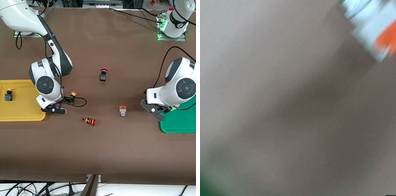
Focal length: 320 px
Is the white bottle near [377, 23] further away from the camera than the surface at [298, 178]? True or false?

False

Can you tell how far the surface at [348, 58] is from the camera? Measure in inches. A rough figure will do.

Roughly 11in

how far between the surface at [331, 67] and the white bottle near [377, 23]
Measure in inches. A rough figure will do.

Roughly 2in

